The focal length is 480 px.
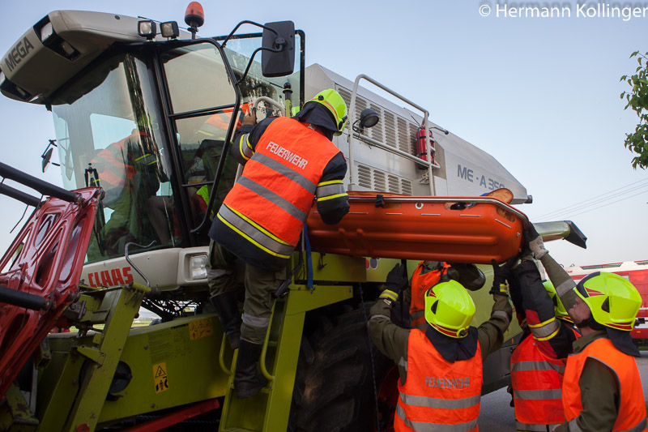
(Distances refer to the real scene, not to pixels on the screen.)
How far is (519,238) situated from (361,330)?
46.6 inches

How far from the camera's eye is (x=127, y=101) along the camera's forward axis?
130 inches

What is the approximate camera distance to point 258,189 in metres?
2.59

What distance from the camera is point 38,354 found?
8.14ft

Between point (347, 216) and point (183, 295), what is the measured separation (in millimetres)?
1436

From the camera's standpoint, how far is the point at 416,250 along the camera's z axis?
9.82 ft

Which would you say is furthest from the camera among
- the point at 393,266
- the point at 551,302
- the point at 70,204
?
the point at 393,266

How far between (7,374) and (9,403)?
0.20 m

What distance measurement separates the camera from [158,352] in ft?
8.91

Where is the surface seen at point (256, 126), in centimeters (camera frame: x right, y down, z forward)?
(-40, -53, 283)

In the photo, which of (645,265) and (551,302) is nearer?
(551,302)

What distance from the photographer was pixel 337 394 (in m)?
2.97

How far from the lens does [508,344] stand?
4766 millimetres

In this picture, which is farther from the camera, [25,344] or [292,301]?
[292,301]

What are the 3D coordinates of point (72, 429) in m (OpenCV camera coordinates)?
(-1.17, 0.99, 2.22)

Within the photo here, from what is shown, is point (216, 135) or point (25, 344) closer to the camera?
point (25, 344)

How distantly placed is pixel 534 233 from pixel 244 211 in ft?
6.05

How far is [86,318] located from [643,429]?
283 cm

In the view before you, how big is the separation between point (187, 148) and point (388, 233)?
4.93 feet

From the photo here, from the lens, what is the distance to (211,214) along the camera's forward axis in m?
3.23

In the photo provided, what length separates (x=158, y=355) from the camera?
8.89 feet

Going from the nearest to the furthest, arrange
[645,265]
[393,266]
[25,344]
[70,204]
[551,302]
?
1. [25,344]
2. [70,204]
3. [551,302]
4. [393,266]
5. [645,265]

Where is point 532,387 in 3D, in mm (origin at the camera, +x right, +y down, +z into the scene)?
(1332, 1096, 3051)
